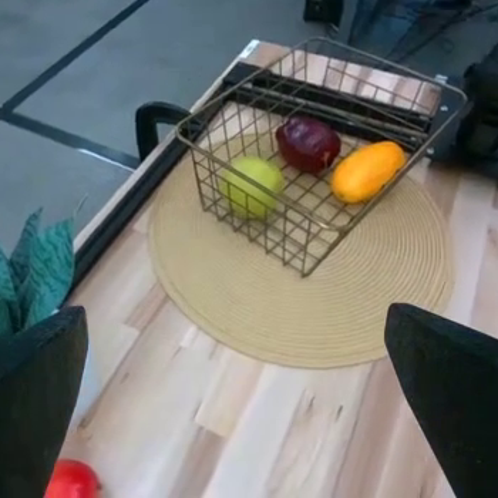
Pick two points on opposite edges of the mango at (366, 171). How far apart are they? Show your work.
True size ~ 5.7 cm
Endpoints: (351, 153), (380, 188)
Size in pixels = sqrt((380 - 351)**2 + (188 - 153)**2) = 45 px
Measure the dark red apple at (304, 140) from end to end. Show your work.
True size ~ 8.3 cm
Endpoints: (285, 121), (329, 165)
Size in pixels = sqrt((329 - 285)**2 + (165 - 121)**2) = 62 px
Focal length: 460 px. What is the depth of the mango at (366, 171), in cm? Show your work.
Distance = focal length * true size / size in pixels = 460 * 5.7 / 45 = 58.3 cm
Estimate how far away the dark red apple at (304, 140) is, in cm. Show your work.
Distance = focal length * true size / size in pixels = 460 * 8.3 / 62 = 61.6 cm
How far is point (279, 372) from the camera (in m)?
0.463
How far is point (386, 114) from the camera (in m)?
0.682
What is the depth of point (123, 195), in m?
0.605
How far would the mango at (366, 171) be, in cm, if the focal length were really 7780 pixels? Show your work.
Distance = focal length * true size / size in pixels = 7780 * 5.7 / 45 = 985.5 cm
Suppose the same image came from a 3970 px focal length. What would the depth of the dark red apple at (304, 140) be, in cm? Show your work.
Distance = focal length * true size / size in pixels = 3970 * 8.3 / 62 = 531.5 cm
